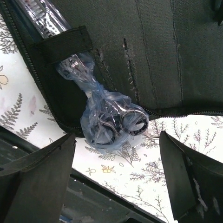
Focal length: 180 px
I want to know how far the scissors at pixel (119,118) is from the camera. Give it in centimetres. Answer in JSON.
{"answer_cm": 13.5}
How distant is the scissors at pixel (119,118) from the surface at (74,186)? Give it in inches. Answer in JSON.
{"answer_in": 4.6}
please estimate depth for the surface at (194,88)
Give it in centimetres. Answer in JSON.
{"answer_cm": 15.6}
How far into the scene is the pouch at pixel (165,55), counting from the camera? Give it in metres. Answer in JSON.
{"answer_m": 0.142}
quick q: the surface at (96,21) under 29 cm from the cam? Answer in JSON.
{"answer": true}
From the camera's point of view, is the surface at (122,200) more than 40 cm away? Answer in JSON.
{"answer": false}
